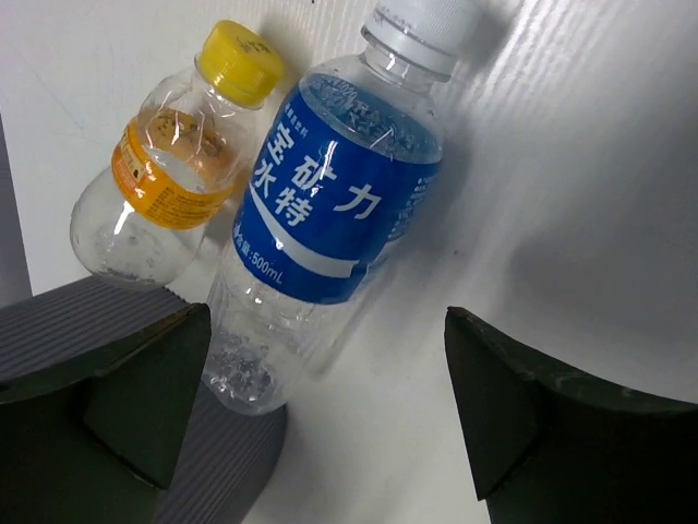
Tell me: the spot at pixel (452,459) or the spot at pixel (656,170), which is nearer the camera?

The spot at pixel (656,170).

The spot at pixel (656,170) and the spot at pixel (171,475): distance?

That's roughly 7.1in.

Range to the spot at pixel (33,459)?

It's about 2.6in away.

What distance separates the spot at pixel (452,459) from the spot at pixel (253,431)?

Straight line: 4.8in.

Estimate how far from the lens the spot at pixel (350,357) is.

Looks like 9.8in.

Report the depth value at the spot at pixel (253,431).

Around 10.5in.

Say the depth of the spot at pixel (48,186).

Roughly 13.4in from the viewpoint.

